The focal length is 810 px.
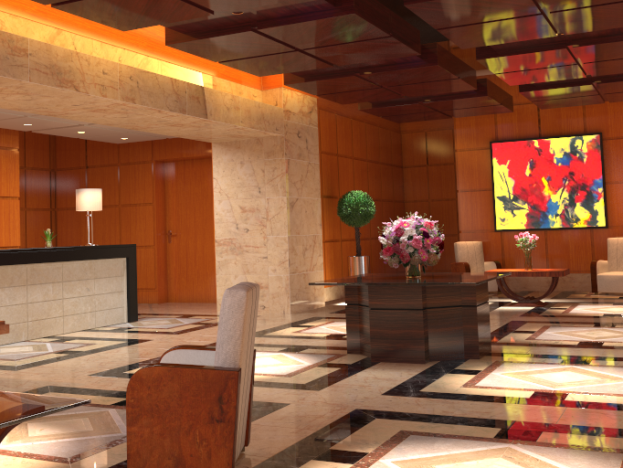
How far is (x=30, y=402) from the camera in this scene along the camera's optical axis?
3.69m

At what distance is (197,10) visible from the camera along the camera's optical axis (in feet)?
23.6

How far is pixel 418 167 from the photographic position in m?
18.7

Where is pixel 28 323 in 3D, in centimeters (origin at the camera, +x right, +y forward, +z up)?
(-354, 1003, -112)

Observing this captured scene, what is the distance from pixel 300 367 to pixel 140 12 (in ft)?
11.7

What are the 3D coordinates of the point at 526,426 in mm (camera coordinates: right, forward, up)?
(1308, 5151, -1168)

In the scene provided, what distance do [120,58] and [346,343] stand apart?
4.18 meters

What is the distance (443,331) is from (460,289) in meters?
0.43

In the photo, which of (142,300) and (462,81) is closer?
(462,81)

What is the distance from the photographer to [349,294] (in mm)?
8266

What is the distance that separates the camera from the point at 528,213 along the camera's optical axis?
15535mm

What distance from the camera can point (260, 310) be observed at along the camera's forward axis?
12640mm

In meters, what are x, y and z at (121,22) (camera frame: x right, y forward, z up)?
(-1.80, 7.47, 2.00)

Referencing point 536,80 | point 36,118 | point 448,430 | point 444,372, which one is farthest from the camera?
point 536,80

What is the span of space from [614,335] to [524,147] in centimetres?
692

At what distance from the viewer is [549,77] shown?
451 inches

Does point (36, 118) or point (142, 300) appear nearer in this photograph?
point (36, 118)

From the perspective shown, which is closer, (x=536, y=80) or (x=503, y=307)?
(x=536, y=80)

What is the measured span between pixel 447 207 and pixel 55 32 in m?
11.8

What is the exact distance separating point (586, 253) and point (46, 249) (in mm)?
9756

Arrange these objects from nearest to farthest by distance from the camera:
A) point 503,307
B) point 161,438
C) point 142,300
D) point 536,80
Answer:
point 161,438 → point 536,80 → point 503,307 → point 142,300

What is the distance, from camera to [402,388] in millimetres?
6416

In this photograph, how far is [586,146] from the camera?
15096mm
